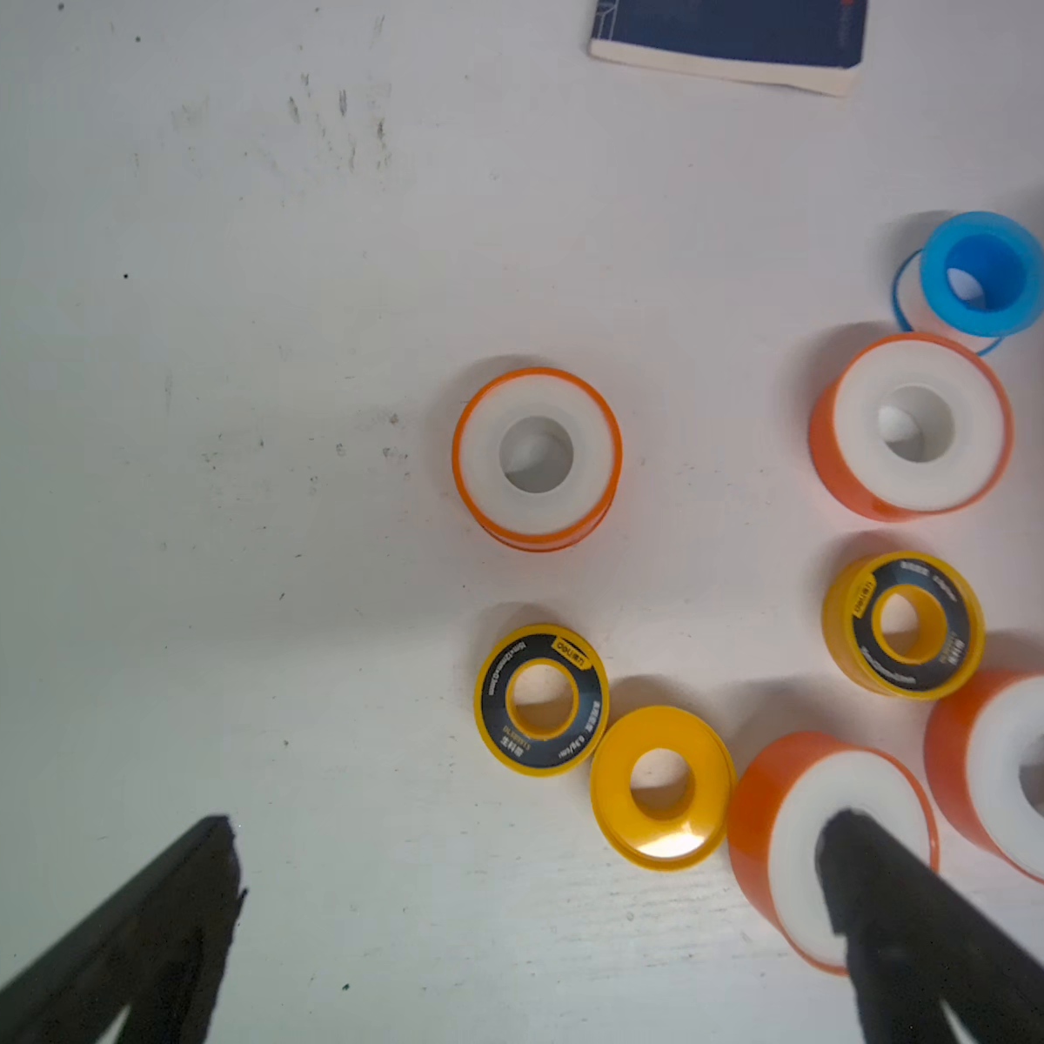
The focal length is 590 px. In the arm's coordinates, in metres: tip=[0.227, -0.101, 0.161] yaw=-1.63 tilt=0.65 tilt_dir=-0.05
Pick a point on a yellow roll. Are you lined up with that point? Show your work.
Yellow roll: at (612, 786)
Where the gripper would land if lowered vertically: (554, 717)
Offset right in the image: about 0.022 m
Offset up in the image: about -0.023 m
Image right, in the arm's axes = (cos(yaw), sin(yaw)) = (cos(-1.63), sin(-1.63)) = (-0.059, -0.998)
Image up, in the arm's axes = (-sin(yaw), cos(yaw)) = (0.998, -0.059)
Move = offset right * image right + offset up * image up = 0.022 * (-0.059, -0.998) + (-0.023) * (0.998, -0.059) = (-0.024, -0.021) m
New position = tip + move = (0.227, -0.101) + (-0.024, -0.021) = (0.203, -0.122) m
Distance to move = sqrt((-0.024)^2 + (-0.021)^2) = 0.032 m
Lined up (within 0.02 m)? 0.032 >= 0.02, so no
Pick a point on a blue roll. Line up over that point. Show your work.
Blue roll: at (989, 262)
Where the gripper would land if lowered vertically: (554, 717)
Offset right in the image: about 0.194 m
Offset up in the image: about 0.181 m
Image right, in the arm's axes = (cos(yaw), sin(yaw)) = (cos(-1.63), sin(-1.63)) = (-0.059, -0.998)
Image up, in the arm's axes = (-sin(yaw), cos(yaw)) = (0.998, -0.059)
Move = offset right * image right + offset up * image up = 0.194 * (-0.059, -0.998) + 0.181 * (0.998, -0.059) = (0.169, -0.204) m
New position = tip + move = (0.227, -0.101) + (0.169, -0.204) = (0.396, -0.305) m
Distance to move = sqrt(0.169^2 + (-0.204)^2) = 0.265 m
Lined up already (within 0.02 m)? 0.265 >= 0.02, so no
